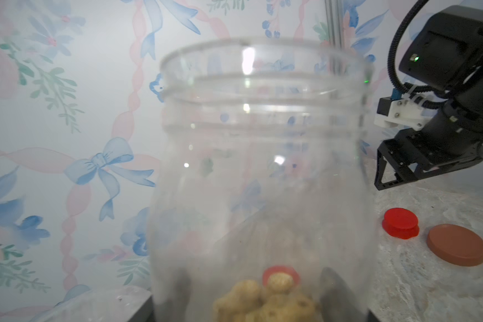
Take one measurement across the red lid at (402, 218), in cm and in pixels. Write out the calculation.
Actual size ≈ 7.0 cm
Edges: (398, 237), (405, 208)
Size in pixels = √((405 − 398)² + (237 − 208)²) = 30 px
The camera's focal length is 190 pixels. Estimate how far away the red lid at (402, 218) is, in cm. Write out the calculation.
Distance from the camera = focal length × actual size ÷ size in pixels = 190 × 7.0 ÷ 30 = 44.3 cm
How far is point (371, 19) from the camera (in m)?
0.56
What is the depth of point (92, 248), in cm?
49.0
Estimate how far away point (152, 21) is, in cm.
42.7
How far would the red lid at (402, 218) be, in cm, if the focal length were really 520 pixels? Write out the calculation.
Distance from the camera = focal length × actual size ÷ size in pixels = 520 × 7.0 ÷ 30 = 121.3 cm
